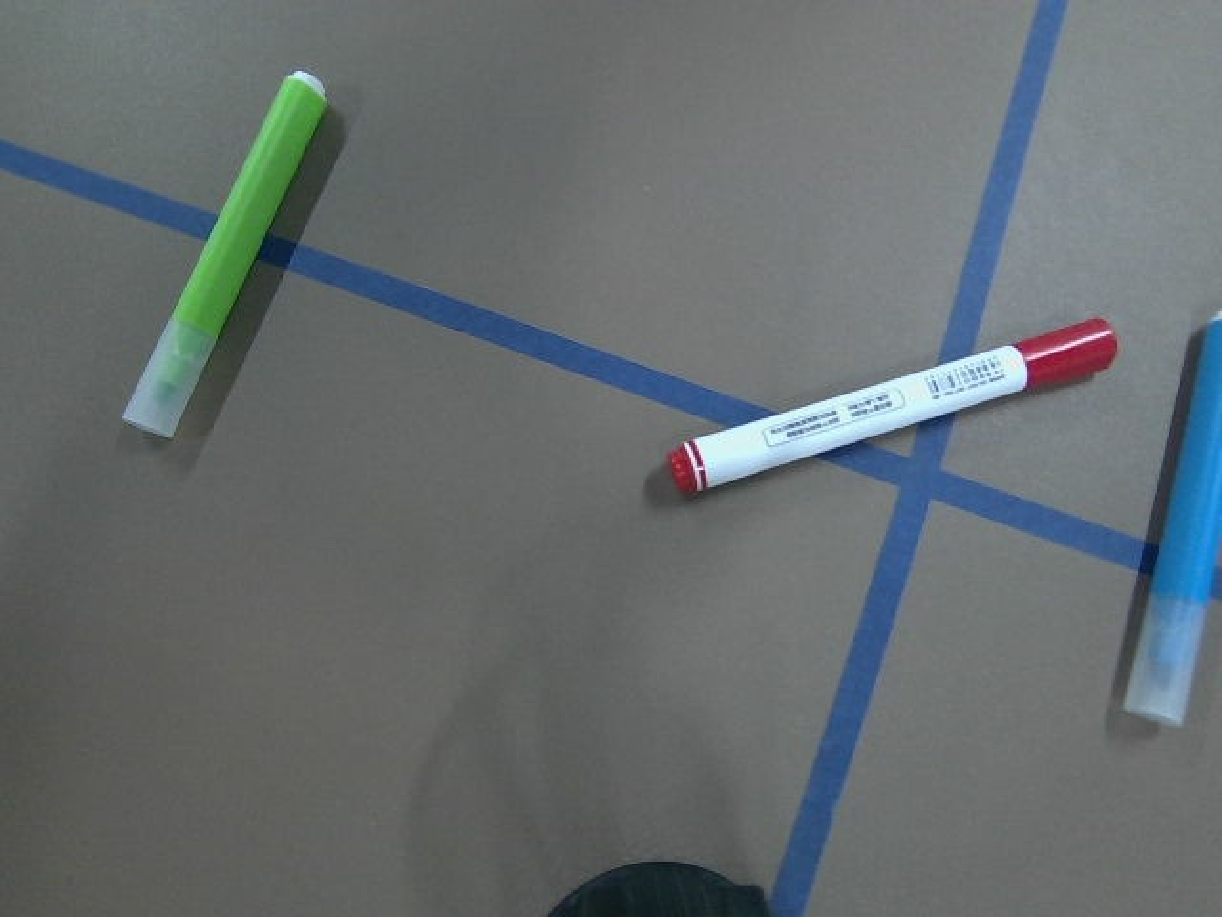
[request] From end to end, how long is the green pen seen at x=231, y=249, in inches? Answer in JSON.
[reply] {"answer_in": 5.2}
